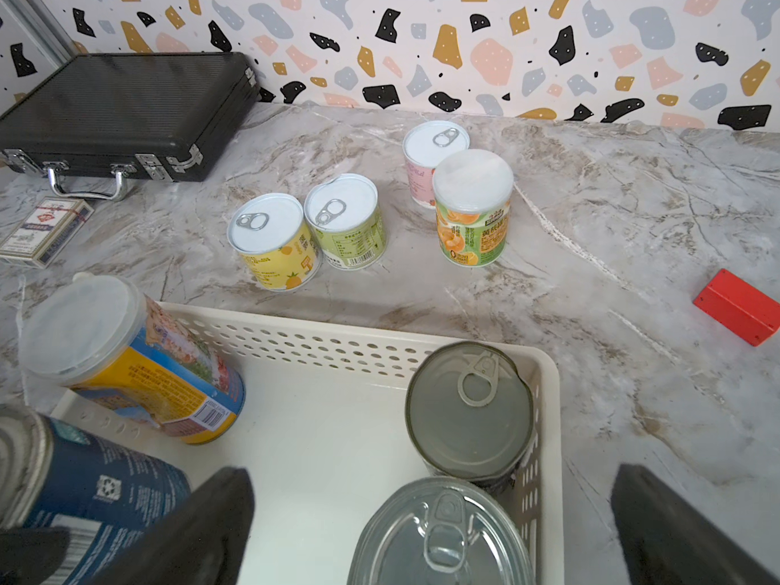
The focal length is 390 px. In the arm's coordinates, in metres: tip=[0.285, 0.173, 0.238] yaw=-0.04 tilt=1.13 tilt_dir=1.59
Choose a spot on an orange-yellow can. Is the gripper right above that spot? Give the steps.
Orange-yellow can: at (131, 354)
Spot straight below the gripper: (461, 537)
Error right in the picture ≈ -0.196 m
Error up in the picture ≈ 0.083 m
Picture right, in the arm's axes = (cos(yaw), sin(yaw)) = (cos(-0.04), sin(-0.04)) = (0.999, -0.040)
Picture up, in the arm's axes = (-sin(yaw), cos(yaw)) = (0.040, 0.999)
Move = error right · picture right + error up · picture up = -0.196 · (0.999, -0.040) + 0.083 · (0.040, 0.999) = (-0.192, 0.091) m
Goal = tip + move = (0.285, 0.173) + (-0.192, 0.091) = (0.093, 0.264) m
Length of the move = √((-0.192)² + 0.091²) = 0.212 m
Lined up (within 0.02 m)? 0.212 ≥ 0.02, so no
